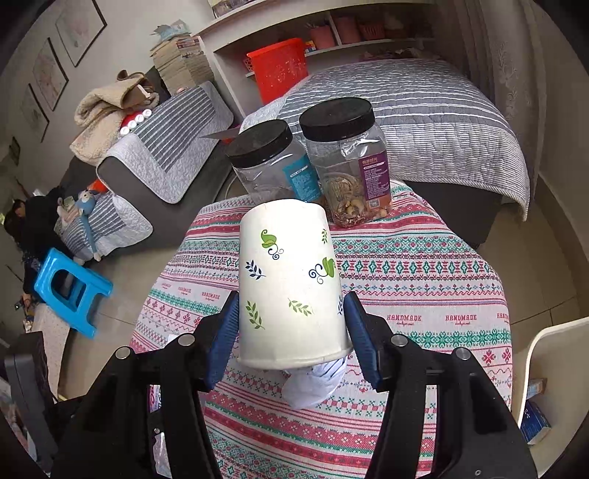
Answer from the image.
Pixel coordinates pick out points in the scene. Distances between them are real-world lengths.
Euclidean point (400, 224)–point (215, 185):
888 mm
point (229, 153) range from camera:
275 mm
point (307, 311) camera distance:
99 mm
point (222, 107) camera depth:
1014 mm
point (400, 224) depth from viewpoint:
295 mm
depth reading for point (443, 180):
321 mm
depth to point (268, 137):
260 mm
